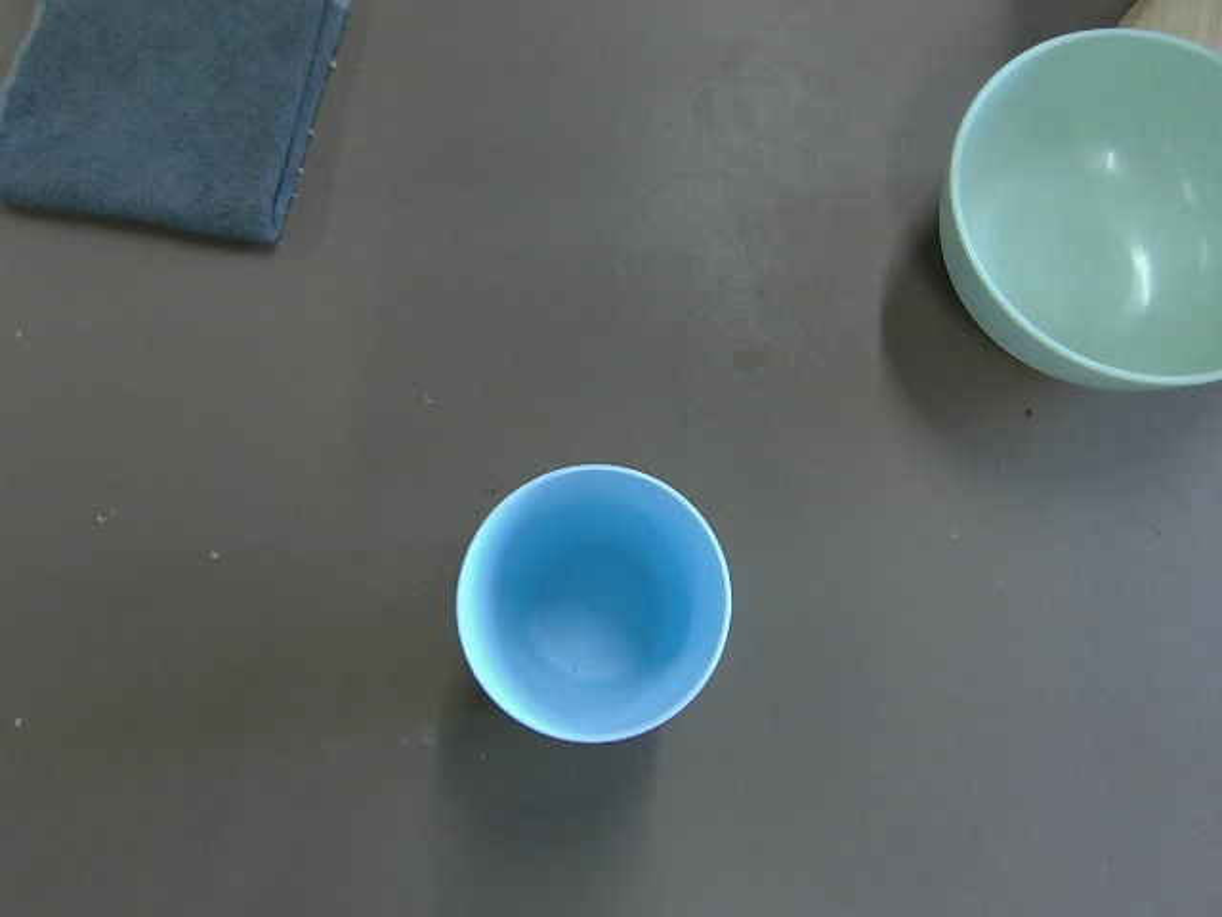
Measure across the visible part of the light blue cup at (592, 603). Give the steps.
True size ~ 7.7 cm
Edges: (457, 603), (730, 603)
Size in pixels = 730 - 457 = 273 px
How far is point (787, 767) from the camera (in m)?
0.317
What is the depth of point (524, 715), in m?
0.242
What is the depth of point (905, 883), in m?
0.309
